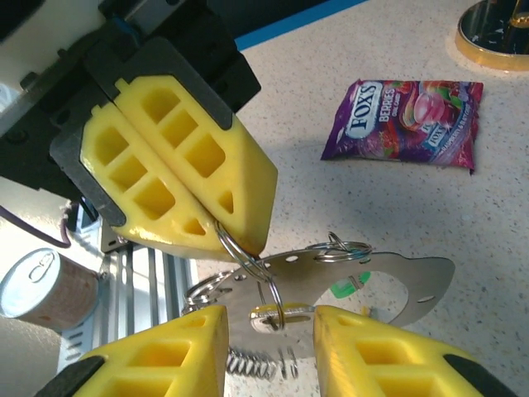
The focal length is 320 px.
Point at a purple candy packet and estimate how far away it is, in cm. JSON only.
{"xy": [409, 121], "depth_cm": 36.3}
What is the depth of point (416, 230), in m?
0.32
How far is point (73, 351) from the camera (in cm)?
34.3
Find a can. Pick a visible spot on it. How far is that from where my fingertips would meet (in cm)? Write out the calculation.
Where the fingertips would meet: at (270, 322), depth ≈ 9.3 cm
Can: at (46, 285), depth ≈ 31.9 cm
Forward = object depth - fingertip depth = 31.9 - 9.3 = 22.6 cm
Right of the fingertips ≈ -22.0 cm
Down from the fingertips ≈ 4.9 cm
Straight-line distance = √(forward² + right² + down²) = √(22.6² + (-22.0)² + 4.9²) = 31.9 cm
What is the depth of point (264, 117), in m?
0.48
